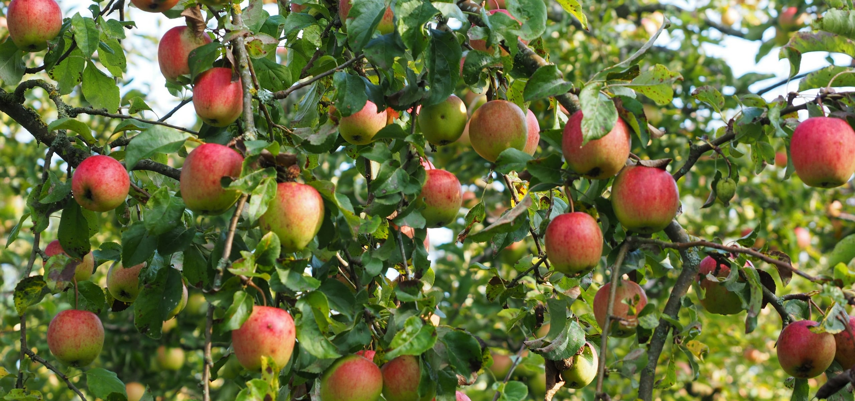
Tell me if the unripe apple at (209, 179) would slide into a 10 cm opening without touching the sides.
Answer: yep
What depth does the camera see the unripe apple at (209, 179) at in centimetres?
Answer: 90 cm
